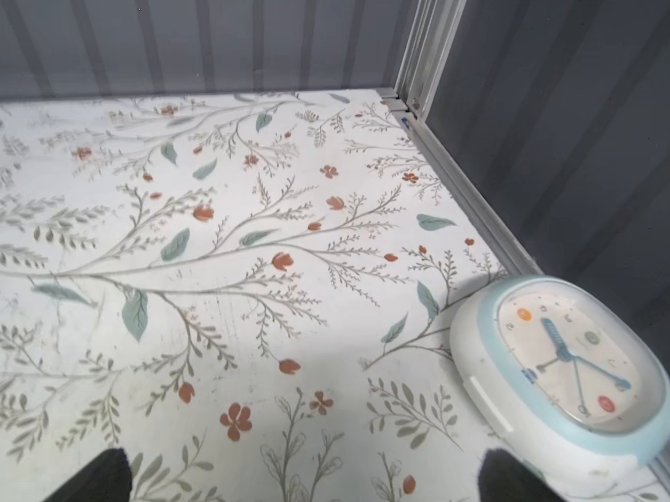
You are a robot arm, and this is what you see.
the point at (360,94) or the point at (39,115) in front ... The point at (39,115)
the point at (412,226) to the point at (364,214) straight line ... 4.0 cm
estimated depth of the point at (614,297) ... 28.8 cm
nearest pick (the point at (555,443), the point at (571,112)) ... The point at (555,443)
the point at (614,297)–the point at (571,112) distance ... 14.0 cm
